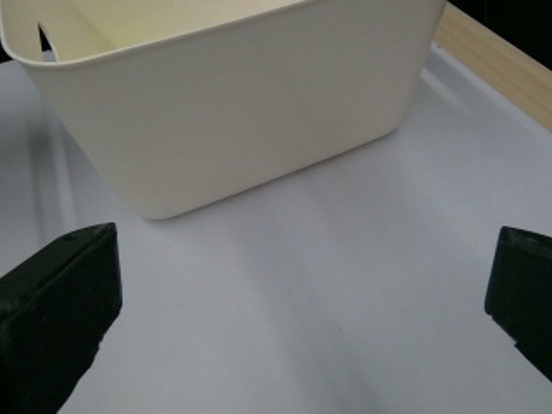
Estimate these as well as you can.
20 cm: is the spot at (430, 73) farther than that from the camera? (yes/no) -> Yes.
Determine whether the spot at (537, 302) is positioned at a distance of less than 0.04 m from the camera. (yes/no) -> No.
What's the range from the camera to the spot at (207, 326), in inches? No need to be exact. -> 10 in.
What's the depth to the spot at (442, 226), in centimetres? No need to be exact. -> 28 cm.
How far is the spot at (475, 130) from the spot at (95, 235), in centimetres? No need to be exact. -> 34 cm.
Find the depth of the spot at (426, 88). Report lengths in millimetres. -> 363 mm.
